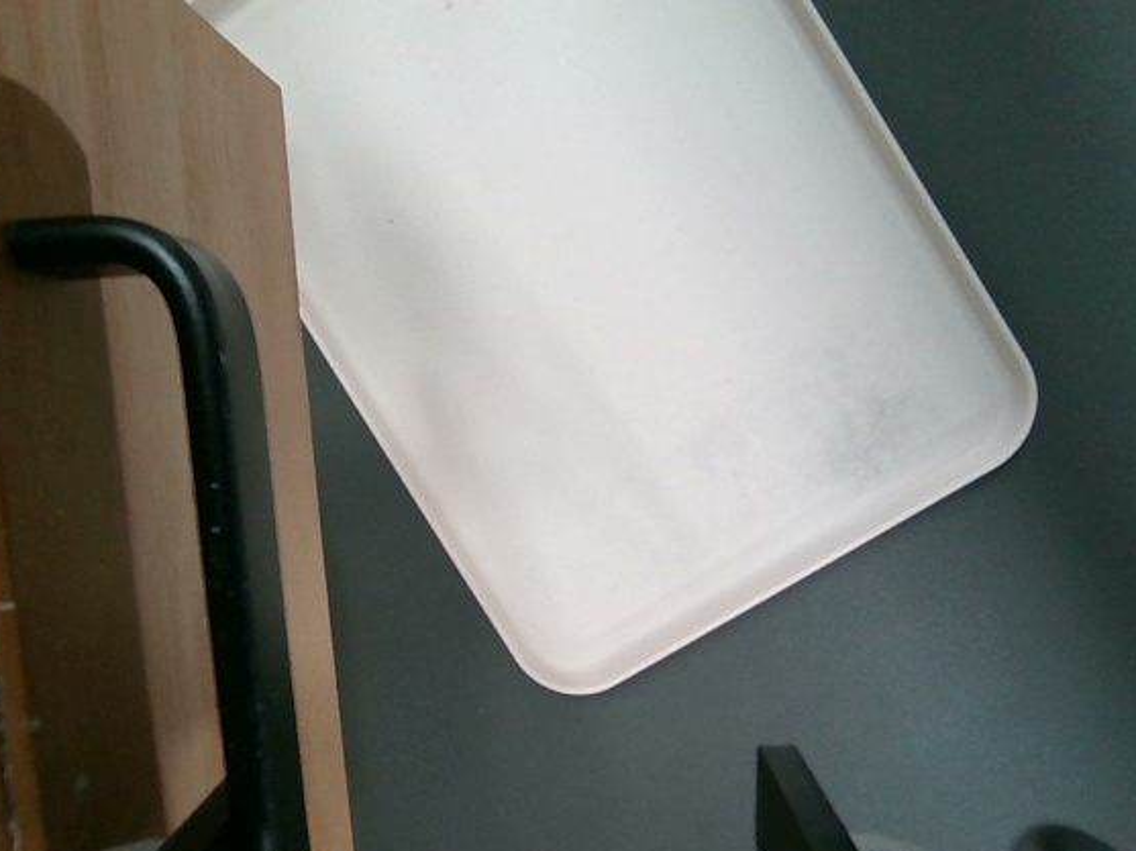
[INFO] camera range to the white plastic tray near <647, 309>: 36.3 cm
